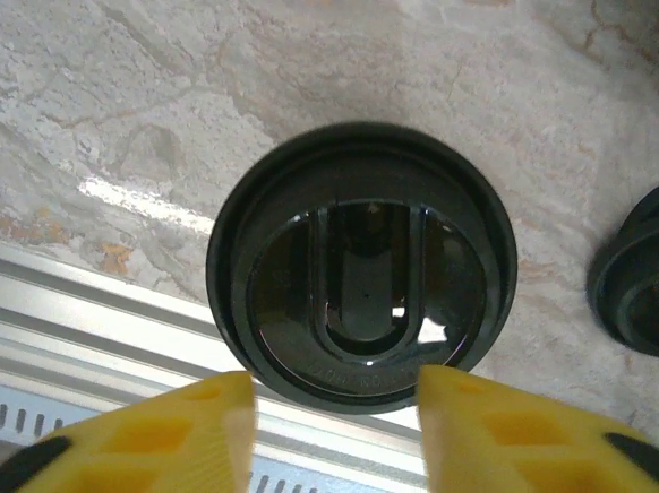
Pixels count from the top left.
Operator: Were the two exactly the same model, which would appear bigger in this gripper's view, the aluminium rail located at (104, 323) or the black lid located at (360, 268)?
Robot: The black lid.
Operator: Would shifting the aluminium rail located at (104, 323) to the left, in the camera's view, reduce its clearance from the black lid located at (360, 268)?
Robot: No.
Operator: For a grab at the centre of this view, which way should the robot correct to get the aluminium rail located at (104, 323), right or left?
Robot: Left.
